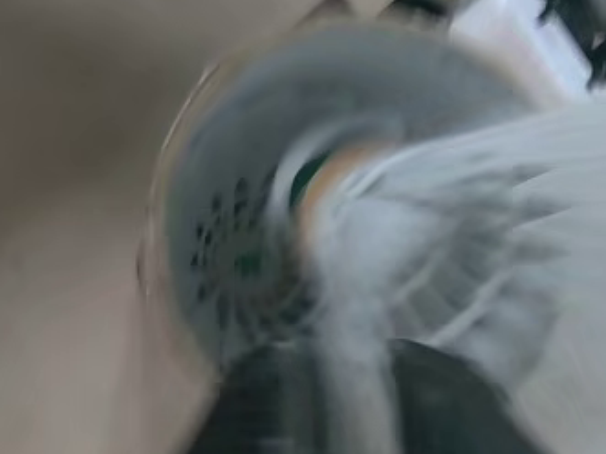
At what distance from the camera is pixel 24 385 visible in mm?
205

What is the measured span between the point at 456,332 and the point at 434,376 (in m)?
0.04

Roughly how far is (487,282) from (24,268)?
0.499ft

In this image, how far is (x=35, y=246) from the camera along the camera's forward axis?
0.22 meters

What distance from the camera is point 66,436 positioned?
205 mm

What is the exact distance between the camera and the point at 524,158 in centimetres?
12.5

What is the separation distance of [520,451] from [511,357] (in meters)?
0.05

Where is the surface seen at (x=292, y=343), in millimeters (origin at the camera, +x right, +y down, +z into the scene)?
(-1, 15, 92)

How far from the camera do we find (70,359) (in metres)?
0.21

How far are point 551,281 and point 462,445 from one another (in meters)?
0.06

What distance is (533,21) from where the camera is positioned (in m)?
0.19

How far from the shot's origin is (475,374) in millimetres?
86

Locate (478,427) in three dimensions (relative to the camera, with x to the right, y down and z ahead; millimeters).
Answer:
(18, 21, 73)

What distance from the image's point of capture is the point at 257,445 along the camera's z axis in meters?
0.07

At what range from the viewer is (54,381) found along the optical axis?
210 millimetres

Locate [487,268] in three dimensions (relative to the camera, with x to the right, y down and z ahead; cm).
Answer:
(3.2, 0.7, 12.3)
